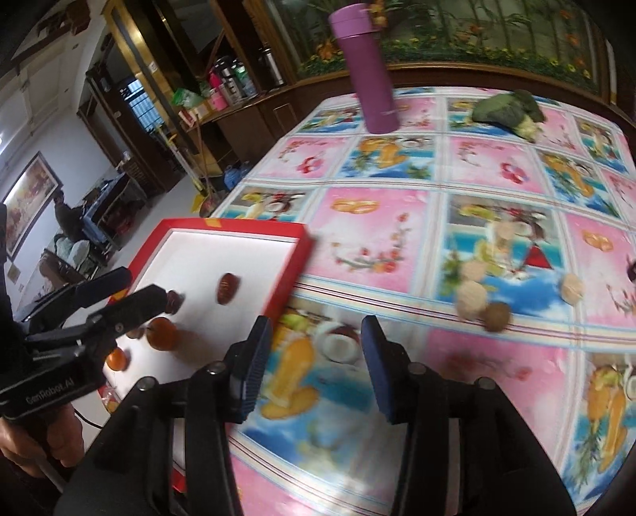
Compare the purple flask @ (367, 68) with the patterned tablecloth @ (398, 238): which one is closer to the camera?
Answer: patterned tablecloth
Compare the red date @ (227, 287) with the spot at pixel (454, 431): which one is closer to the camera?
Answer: spot at pixel (454, 431)
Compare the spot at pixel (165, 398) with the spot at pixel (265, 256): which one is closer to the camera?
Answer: spot at pixel (165, 398)
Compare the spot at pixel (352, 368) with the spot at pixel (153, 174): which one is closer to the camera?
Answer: spot at pixel (352, 368)
